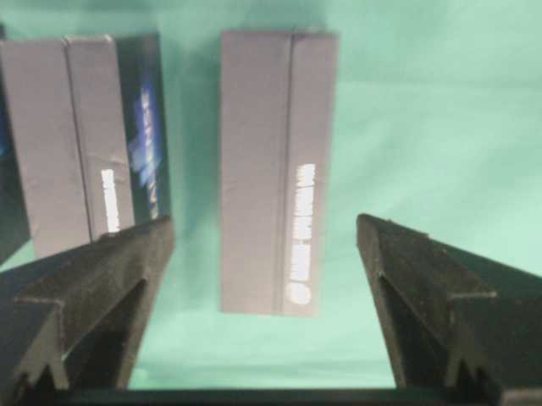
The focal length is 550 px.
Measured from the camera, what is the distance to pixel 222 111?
254mm

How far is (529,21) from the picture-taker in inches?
12.46

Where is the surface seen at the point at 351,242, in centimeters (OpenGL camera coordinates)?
(5.6, -2.2, -37.0)

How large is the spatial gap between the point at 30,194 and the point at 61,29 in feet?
0.38

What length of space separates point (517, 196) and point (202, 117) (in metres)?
0.21

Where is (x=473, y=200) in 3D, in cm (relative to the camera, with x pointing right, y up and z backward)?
(13.3, 0.6, -35.6)

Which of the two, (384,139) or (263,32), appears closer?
(263,32)

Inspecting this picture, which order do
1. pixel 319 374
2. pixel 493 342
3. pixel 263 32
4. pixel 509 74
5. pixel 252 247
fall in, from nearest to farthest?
1. pixel 493 342
2. pixel 263 32
3. pixel 252 247
4. pixel 509 74
5. pixel 319 374

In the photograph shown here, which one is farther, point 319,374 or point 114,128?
point 319,374

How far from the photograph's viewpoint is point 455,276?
0.327ft

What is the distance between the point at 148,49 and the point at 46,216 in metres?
0.11

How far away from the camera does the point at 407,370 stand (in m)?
0.12

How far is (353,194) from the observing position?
14.13 inches

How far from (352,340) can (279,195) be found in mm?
173

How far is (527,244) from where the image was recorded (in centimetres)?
36.5

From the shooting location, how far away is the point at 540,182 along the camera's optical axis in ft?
1.15

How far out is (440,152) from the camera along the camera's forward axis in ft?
1.14

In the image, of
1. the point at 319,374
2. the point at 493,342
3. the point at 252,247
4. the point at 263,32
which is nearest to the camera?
the point at 493,342

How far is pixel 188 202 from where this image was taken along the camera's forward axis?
36.6 centimetres

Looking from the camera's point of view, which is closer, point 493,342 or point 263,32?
point 493,342

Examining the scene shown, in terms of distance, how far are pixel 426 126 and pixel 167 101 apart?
162 mm

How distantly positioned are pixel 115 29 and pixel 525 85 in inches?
9.76

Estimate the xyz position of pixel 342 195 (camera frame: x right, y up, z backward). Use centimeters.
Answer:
(4.9, 0.9, -36.0)
